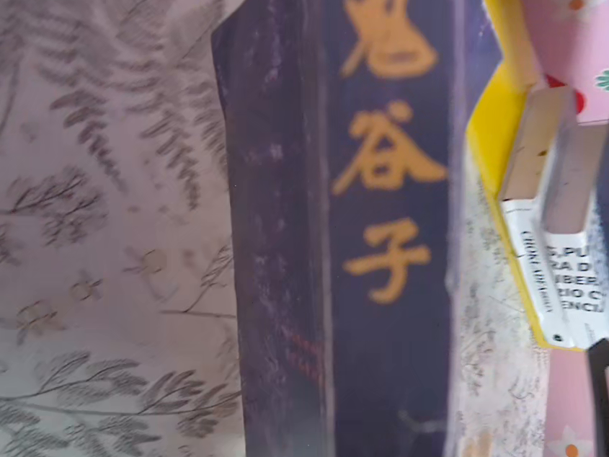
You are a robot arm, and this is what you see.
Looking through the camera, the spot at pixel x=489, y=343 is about 0.46 meters away.
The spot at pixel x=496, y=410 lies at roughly 0.48 meters from the camera.
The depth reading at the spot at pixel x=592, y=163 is 0.46 meters.
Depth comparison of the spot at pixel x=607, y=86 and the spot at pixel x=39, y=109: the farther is the spot at pixel x=607, y=86.
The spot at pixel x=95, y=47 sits 0.19 meters from the camera.
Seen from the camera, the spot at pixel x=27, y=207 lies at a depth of 0.17 meters.
